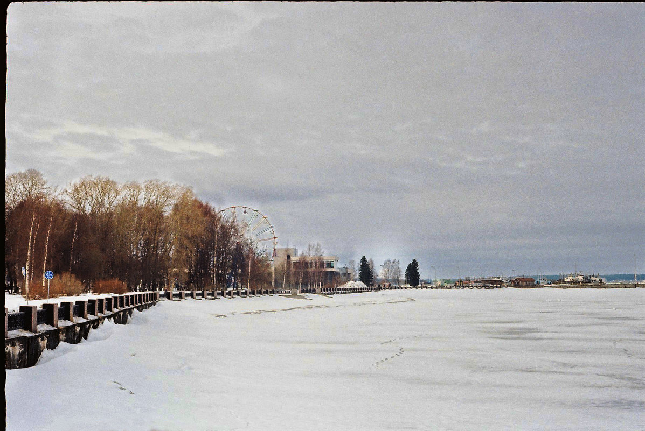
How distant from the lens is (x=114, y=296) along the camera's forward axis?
1058 inches

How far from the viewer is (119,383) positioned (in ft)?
42.7

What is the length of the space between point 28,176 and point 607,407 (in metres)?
67.2

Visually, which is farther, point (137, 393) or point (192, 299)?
point (192, 299)

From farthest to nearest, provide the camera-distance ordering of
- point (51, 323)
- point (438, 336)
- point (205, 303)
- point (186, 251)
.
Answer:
point (186, 251)
point (205, 303)
point (438, 336)
point (51, 323)

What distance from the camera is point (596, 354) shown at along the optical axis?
69.0ft

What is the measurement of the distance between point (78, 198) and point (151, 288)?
12.5 m

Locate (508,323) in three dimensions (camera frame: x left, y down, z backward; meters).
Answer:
(-11.97, 6.92, -37.12)

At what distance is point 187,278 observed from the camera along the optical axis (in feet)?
255

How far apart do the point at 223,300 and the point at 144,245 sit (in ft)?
35.5

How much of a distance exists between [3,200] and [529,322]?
38261mm

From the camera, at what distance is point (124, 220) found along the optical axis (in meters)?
59.3

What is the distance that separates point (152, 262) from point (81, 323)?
44637 millimetres

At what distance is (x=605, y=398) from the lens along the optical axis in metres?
13.5

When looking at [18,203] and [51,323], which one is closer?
[51,323]

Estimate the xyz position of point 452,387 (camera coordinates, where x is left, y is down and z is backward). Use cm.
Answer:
(-336, 443, -1491)

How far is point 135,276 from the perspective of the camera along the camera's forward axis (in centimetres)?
6084

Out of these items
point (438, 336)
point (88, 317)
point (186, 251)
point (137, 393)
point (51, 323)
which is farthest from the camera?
point (186, 251)

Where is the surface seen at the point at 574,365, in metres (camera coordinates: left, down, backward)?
(-8.04, 4.80, -18.48)

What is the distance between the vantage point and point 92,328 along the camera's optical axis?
2098 centimetres

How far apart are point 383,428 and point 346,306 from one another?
57783mm

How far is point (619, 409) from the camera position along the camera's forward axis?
40.5 ft
